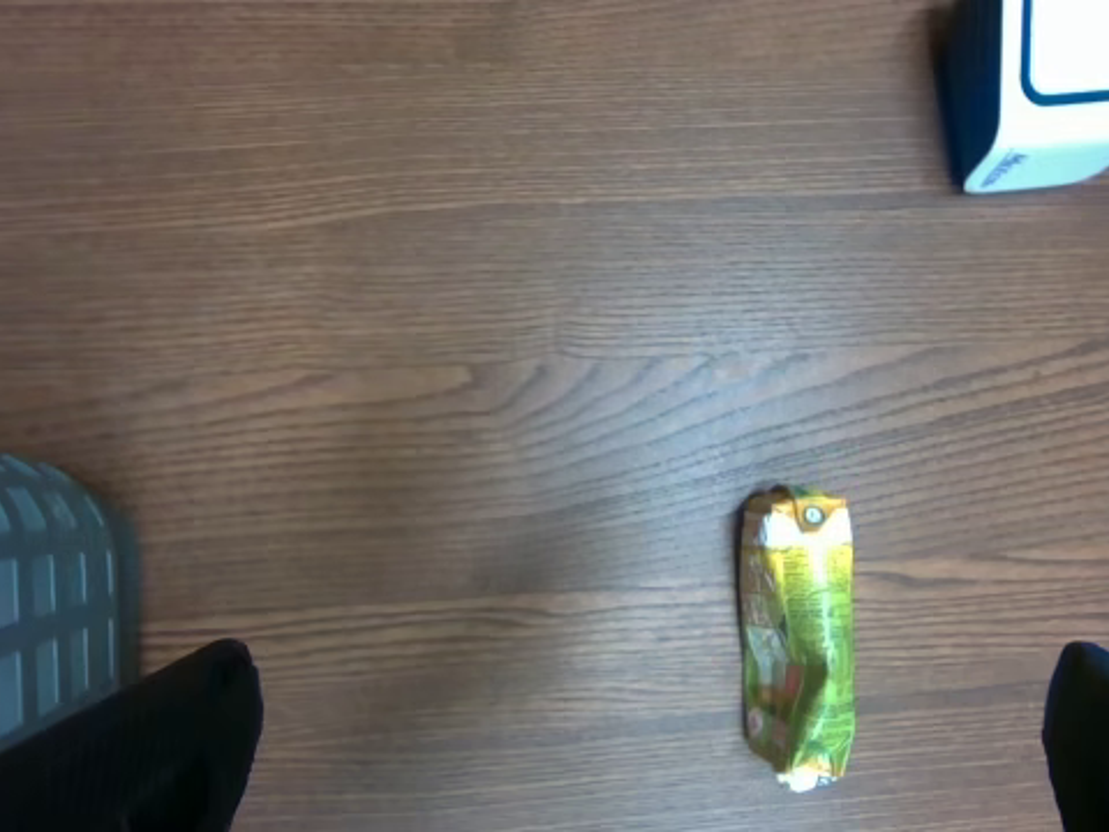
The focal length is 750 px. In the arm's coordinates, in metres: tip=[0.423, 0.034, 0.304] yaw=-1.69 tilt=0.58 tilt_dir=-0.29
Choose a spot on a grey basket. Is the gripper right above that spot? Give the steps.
Grey basket: pixel (19, 588)
Going straight down, the gripper lands at: (573, 545)
Error right in the image ≈ -0.212 m
Error up in the image ≈ -0.012 m
Image right, in the arm's axes = (cos(yaw), sin(yaw)) = (cos(-1.69), sin(-1.69)) = (-0.119, -0.993)
Image up, in the arm's axes = (-sin(yaw), cos(yaw)) = (0.993, -0.119)
Move = error right × image right + error up × image up = -0.212 × (-0.119, -0.993) + (-0.012) × (0.993, -0.119) = (0.013, 0.212) m
Goal = tip + move = (0.423, 0.034) + (0.013, 0.212) = (0.436, 0.246) m
Length of the move = √(0.013² + 0.212²) = 0.212 m
Lined up (within 0.02 m)? 0.212 ≥ 0.02, so no
